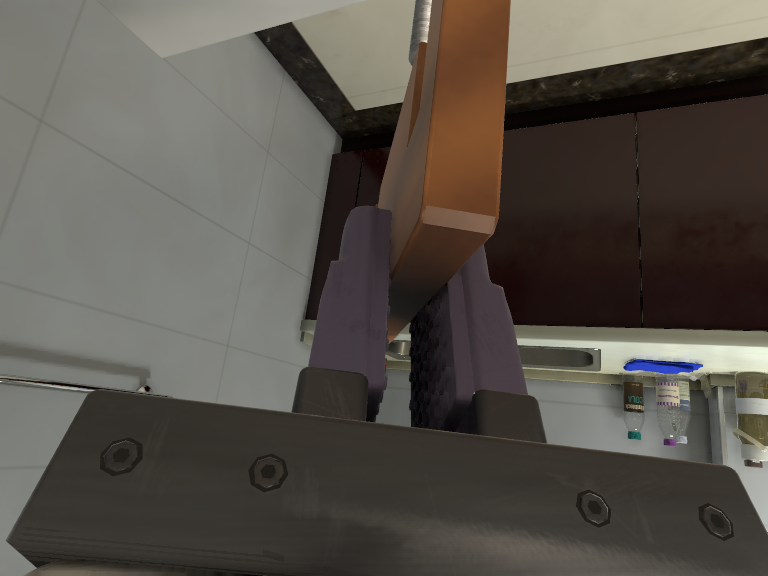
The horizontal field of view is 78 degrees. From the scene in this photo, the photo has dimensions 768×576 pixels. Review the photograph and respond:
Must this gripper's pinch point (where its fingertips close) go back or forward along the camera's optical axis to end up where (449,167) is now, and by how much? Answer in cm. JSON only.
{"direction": "back", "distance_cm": 5.8}

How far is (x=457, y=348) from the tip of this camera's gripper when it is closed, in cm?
4.6

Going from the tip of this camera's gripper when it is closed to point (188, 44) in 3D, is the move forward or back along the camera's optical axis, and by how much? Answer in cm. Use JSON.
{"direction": "forward", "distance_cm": 24.9}

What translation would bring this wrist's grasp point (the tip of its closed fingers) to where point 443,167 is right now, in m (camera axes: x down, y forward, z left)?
(-0.013, -0.059, -0.004)

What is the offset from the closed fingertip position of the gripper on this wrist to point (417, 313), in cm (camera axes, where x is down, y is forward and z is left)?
(1.2, -0.2, -0.4)

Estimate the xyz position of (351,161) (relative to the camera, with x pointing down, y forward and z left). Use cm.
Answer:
(-47.4, 179.0, 12.2)

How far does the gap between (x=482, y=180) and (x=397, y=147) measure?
0.07m

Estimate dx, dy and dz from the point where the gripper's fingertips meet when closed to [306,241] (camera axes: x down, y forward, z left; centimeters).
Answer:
(-15.8, 154.4, 27.7)

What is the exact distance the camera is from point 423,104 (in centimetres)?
8.7

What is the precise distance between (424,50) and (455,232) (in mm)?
61

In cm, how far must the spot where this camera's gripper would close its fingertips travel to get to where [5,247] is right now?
95.9

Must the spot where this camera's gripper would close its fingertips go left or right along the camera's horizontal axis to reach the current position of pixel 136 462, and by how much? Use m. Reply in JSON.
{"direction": "left", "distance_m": 0.035}

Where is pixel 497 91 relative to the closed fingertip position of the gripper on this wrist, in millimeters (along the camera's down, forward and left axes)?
(-27, -54, -13)

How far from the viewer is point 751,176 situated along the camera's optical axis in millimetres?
1240

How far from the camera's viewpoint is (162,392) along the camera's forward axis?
112.0 cm

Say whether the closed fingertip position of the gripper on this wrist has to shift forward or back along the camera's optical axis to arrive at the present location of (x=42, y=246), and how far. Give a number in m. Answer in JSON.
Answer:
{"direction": "forward", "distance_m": 0.749}

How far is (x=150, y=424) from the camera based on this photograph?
0.202 ft

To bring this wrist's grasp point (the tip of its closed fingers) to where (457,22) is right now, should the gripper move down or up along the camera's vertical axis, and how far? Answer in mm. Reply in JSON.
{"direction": "up", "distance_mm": 39}

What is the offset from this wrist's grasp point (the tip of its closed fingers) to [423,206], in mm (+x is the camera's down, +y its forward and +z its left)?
(-7, -60, -1)

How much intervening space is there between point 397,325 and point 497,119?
0.268 feet
